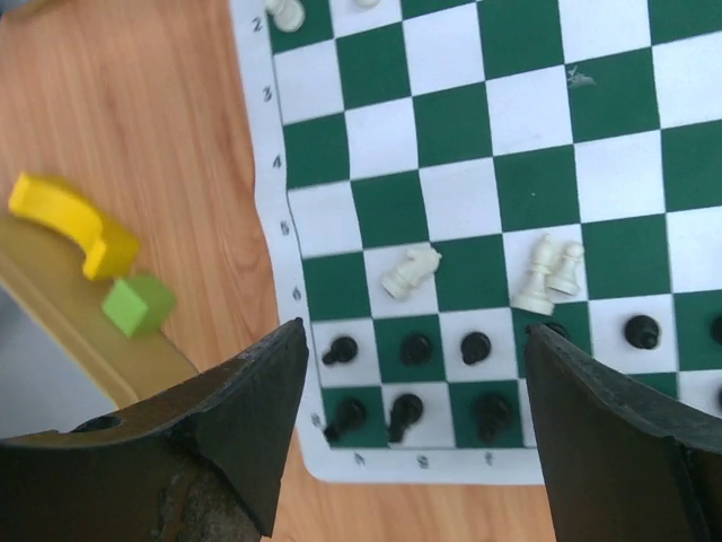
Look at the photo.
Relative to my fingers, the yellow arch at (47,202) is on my left.
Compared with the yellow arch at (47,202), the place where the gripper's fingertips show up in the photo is lower.
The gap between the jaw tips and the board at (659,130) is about 6 in.
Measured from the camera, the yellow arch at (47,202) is 12 in away.
